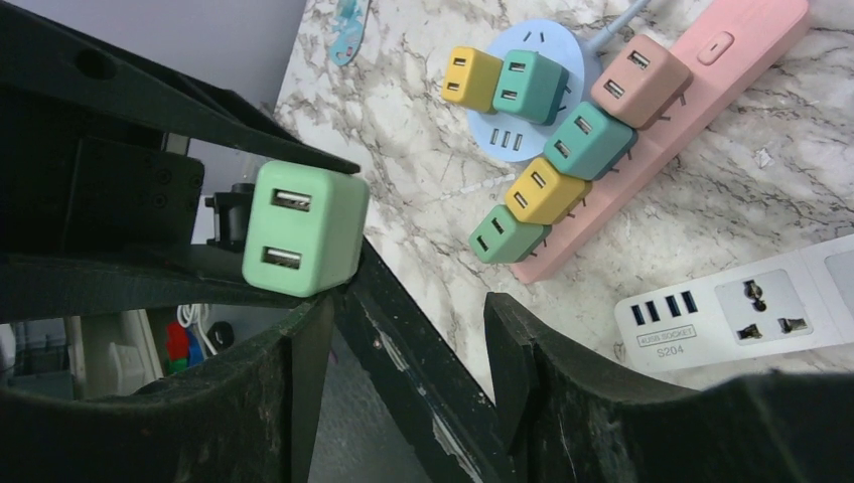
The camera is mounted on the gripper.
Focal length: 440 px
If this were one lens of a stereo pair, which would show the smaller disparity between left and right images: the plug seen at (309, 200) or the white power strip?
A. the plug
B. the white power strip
B
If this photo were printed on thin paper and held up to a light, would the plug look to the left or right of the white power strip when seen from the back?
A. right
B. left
A
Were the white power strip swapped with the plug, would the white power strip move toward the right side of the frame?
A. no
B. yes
A
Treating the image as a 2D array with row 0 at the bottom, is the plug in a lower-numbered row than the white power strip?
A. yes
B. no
B
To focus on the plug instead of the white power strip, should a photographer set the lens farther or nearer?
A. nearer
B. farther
A
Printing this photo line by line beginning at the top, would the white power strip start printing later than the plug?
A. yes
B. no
A
